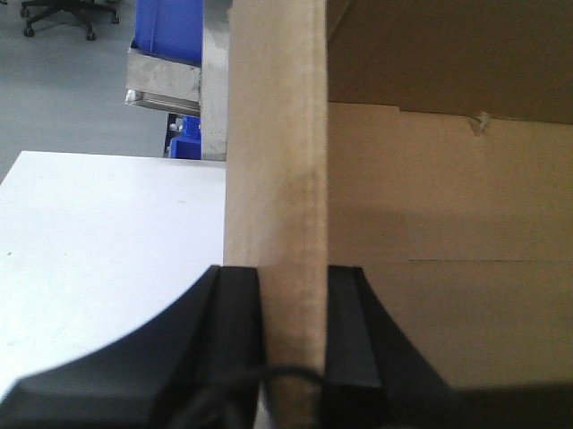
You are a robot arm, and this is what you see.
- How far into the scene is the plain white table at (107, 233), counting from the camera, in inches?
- ~23.9 inches
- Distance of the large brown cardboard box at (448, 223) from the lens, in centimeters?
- ~35.7 centimeters
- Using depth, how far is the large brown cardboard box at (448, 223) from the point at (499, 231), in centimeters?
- ~4.9 centimeters
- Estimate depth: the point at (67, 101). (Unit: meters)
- ~1.997 meters
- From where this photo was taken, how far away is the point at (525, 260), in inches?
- ~14.5 inches
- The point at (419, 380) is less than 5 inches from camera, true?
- Yes
